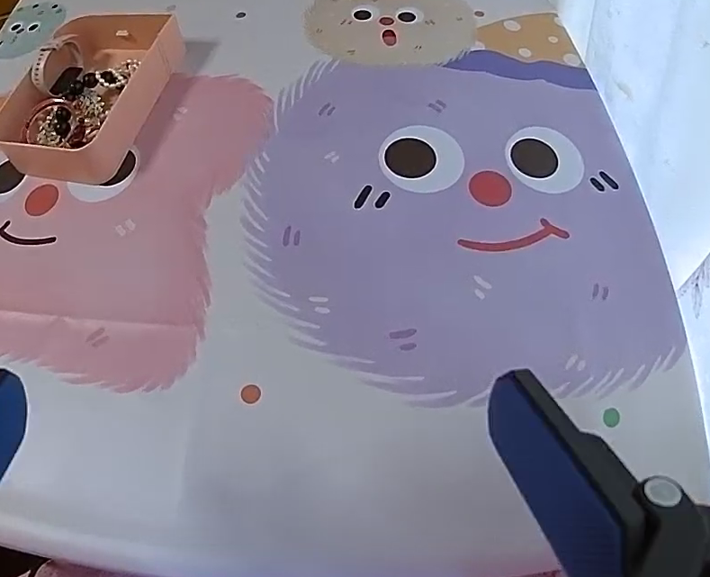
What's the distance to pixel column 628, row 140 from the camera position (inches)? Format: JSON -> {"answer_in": 16.1}
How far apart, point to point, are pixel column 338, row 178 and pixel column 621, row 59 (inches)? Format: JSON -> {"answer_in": 10.0}
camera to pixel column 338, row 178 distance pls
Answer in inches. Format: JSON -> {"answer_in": 16.1}
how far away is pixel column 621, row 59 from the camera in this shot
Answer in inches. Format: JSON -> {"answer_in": 15.1}
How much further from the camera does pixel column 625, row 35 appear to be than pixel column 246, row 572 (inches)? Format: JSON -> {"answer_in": 3.0}
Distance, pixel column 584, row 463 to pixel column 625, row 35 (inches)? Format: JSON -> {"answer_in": 15.6}
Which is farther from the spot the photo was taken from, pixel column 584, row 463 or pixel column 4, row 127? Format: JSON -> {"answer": "pixel column 4, row 127"}
